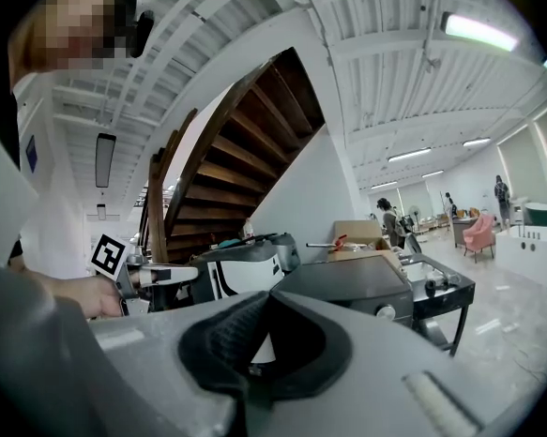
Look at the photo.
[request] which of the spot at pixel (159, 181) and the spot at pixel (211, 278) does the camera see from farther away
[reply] The spot at pixel (159, 181)
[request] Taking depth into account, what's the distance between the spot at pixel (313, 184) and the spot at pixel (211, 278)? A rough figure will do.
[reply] Around 1.7 meters
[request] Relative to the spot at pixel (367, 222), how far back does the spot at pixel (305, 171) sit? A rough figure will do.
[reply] Around 0.4 meters
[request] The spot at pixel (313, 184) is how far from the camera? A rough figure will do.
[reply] Around 2.0 meters
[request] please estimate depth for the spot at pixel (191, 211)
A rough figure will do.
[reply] Around 1.5 meters
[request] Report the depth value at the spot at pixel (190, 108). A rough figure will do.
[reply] Around 1.0 meters
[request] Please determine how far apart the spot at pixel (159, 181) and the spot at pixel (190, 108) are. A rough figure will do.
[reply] Around 0.9 meters
